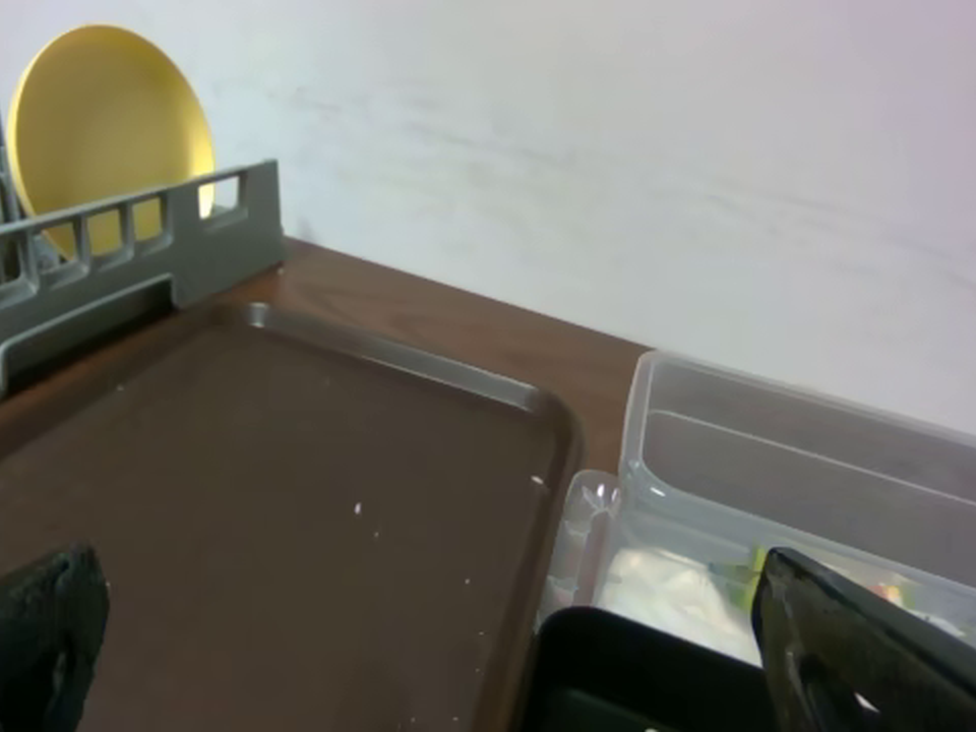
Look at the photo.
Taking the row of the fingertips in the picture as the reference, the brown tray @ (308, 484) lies above it.
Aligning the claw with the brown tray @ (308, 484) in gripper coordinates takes 7 cm left and 15 cm down.
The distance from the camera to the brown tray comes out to 37 cm.
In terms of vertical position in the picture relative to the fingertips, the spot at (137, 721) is further down.
